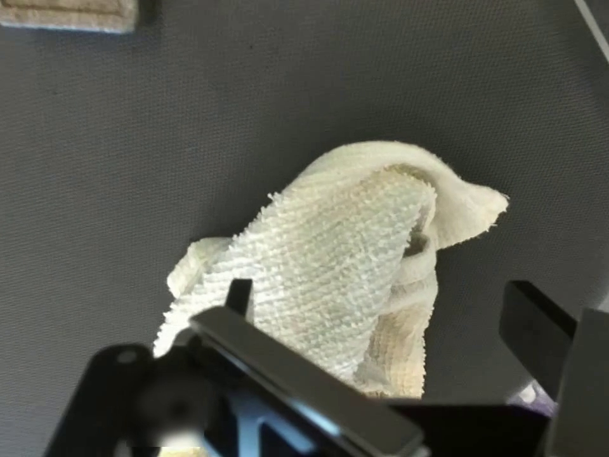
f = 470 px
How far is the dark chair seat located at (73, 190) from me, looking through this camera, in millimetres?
204 millimetres.
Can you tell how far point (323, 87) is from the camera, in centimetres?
19.5 centimetres.
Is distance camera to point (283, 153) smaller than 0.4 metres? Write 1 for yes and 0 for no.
1
